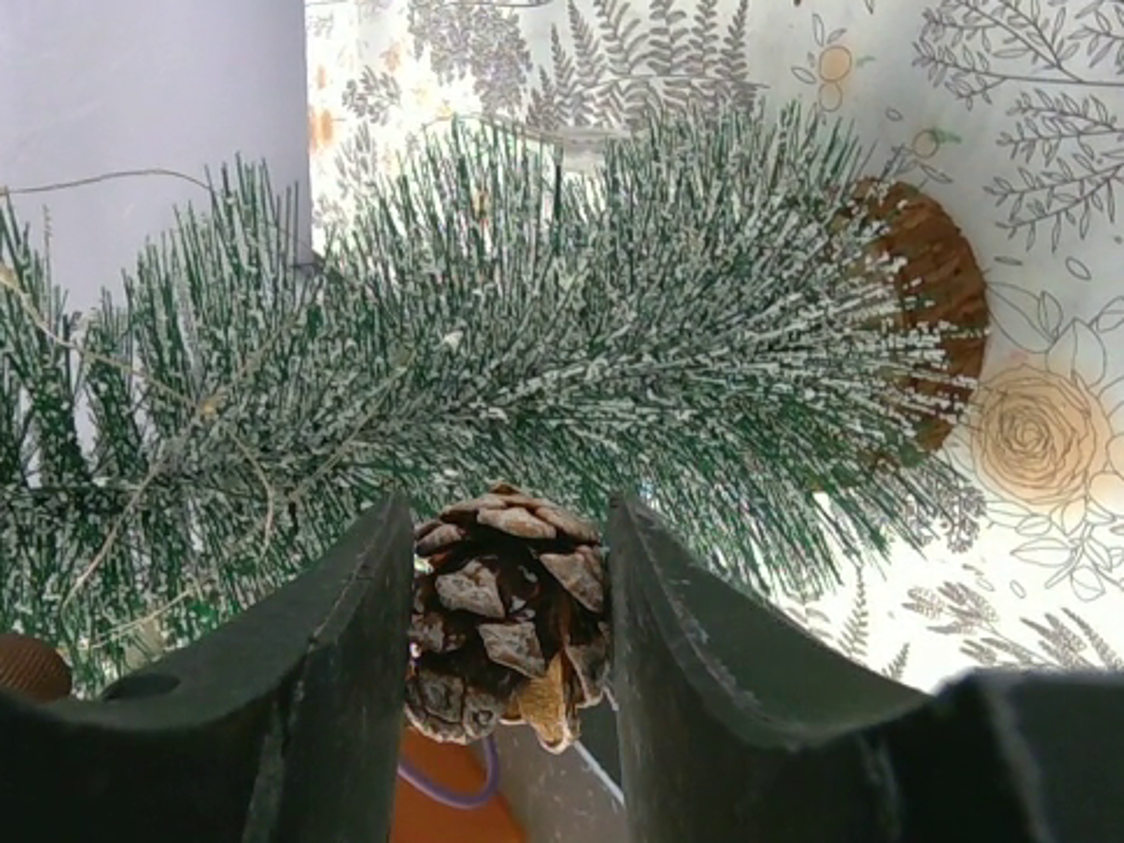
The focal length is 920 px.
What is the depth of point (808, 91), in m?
0.30
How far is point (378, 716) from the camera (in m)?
0.11
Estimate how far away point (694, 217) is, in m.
0.22
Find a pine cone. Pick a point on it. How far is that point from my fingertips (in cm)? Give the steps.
Where the fingertips would meet: at (505, 515), depth ≈ 14.9 cm
Pine cone: at (510, 629), depth ≈ 13.1 cm
Forward = object depth - fingertip depth = 13.1 - 14.9 = -1.8 cm
Right of the fingertips ≈ 0.1 cm
Down from the fingertips ≈ 1.4 cm
Total distance = √(forward² + right² + down²) = √((-1.8)² + 0.1² + 1.4²) = 2.3 cm
